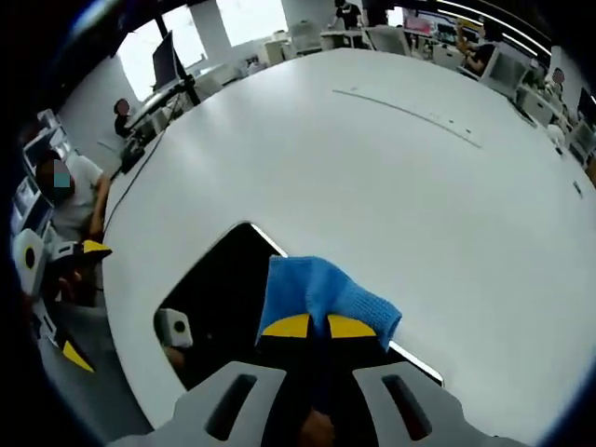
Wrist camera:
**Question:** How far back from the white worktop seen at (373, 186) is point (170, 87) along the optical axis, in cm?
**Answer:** 25.0 cm.

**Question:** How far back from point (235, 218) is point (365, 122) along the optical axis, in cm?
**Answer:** 5.3 cm.

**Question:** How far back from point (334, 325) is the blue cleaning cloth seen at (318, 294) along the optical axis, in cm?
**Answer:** 2.1 cm.

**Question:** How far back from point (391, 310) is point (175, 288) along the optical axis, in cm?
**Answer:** 6.1 cm.

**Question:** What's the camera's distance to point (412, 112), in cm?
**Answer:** Depth: 25.1 cm.

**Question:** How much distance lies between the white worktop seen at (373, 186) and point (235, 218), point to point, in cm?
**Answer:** 14.3 cm or so.

